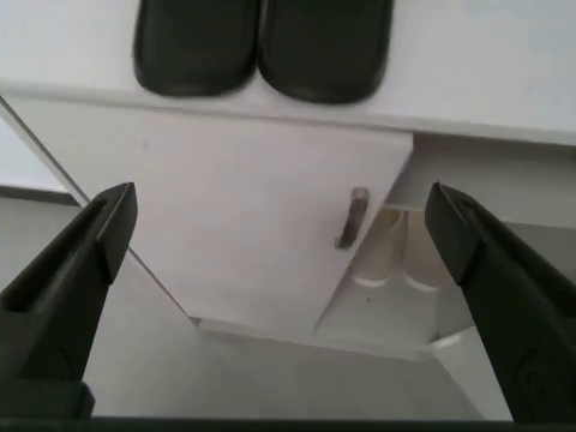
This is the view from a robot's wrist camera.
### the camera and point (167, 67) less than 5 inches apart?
no

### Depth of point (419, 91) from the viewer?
9.2 inches

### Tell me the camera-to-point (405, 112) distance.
8.9 inches

